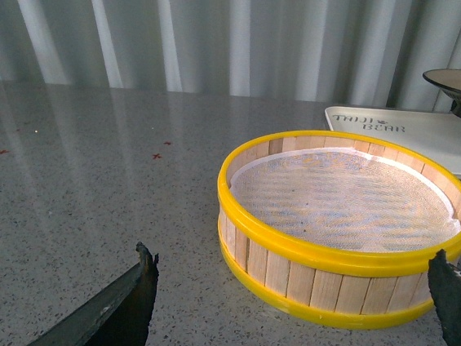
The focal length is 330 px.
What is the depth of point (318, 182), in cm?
35.6
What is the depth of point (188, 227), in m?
0.325
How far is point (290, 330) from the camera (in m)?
0.230
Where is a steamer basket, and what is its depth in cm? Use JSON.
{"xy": [323, 285], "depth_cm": 21.6}
